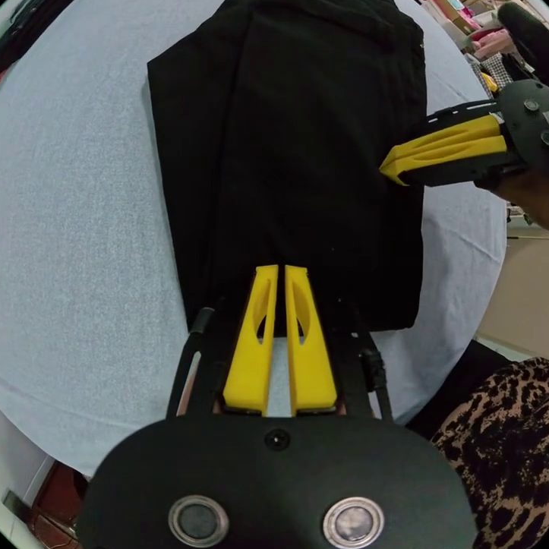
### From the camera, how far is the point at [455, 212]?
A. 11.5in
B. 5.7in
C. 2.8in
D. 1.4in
A. 11.5in

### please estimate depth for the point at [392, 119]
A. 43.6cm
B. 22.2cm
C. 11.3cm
B. 22.2cm

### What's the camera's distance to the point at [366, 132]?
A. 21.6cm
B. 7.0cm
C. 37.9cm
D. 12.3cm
A. 21.6cm

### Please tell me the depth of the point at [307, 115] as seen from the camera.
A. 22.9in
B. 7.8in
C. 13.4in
B. 7.8in

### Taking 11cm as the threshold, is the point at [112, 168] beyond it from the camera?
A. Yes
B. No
A. Yes

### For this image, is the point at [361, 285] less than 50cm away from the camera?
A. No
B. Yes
B. Yes

